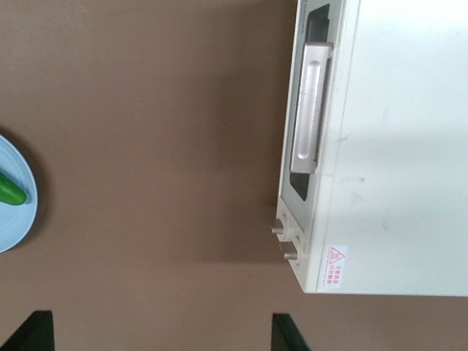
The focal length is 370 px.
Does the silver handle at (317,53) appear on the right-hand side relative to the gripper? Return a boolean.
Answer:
True
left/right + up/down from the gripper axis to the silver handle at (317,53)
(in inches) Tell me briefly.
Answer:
You'd move 5.2 inches right and 6.1 inches up.
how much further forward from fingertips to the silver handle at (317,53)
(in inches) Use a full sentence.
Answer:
The forward distance from the fingertips along the gripper's pointing direction to the silver handle at (317,53) is 9.1 inches.
